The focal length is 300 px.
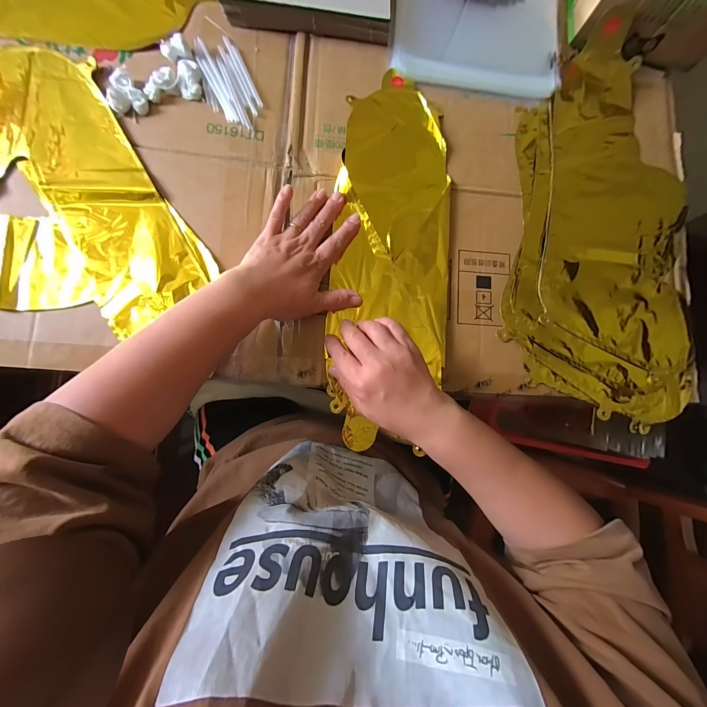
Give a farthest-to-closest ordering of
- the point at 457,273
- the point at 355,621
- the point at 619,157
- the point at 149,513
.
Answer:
the point at 619,157 > the point at 457,273 > the point at 149,513 > the point at 355,621

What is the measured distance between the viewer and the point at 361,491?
34.6 cm

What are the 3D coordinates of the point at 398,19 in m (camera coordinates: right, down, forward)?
(0.056, -0.421, 0.376)

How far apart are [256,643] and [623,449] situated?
0.75m

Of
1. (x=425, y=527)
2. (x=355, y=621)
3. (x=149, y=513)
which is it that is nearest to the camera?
(x=355, y=621)

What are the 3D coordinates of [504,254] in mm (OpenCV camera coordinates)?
(184, -121, 364)

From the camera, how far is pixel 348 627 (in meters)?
0.19

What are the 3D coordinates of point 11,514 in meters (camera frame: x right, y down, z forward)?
(-0.189, 0.089, 0.166)

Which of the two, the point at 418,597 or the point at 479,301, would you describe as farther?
the point at 479,301

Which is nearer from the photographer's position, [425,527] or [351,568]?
[351,568]

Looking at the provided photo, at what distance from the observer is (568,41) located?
1.310ft

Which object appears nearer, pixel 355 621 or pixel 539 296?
pixel 355 621

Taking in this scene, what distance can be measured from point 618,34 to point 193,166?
543 mm

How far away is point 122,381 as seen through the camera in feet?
0.70

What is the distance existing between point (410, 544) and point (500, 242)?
13.39 inches

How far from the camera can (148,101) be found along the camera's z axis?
33.6cm

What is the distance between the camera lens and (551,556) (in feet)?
0.87

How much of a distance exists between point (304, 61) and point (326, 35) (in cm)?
4.4

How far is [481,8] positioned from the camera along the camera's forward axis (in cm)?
39.9

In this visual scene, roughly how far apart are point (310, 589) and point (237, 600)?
0.144ft

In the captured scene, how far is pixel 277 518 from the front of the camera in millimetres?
230

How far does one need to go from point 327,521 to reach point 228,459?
24.3 centimetres

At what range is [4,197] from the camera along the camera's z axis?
1.029 ft
